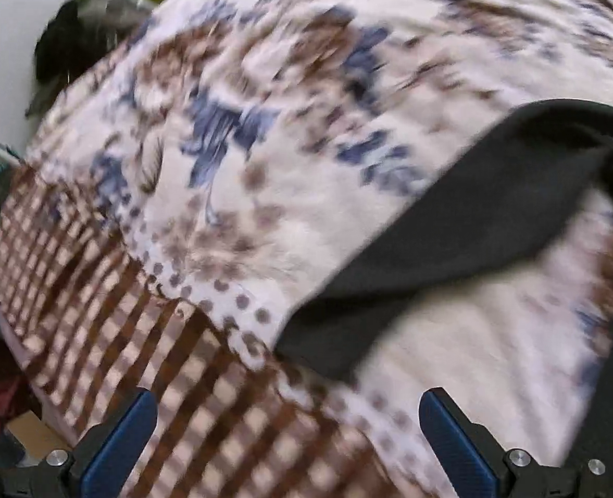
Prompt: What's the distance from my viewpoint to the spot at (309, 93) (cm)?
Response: 21.6 cm

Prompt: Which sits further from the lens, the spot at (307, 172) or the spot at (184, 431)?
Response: the spot at (307, 172)

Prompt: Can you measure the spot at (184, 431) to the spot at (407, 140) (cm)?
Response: 22.2 cm

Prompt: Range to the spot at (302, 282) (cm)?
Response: 16.6 cm

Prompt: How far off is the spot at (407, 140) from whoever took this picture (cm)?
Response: 18.8 cm

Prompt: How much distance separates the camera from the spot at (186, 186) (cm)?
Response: 20.2 cm

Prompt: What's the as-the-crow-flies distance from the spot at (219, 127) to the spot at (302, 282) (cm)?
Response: 13.4 cm

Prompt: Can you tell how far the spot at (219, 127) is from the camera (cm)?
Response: 21.7 cm

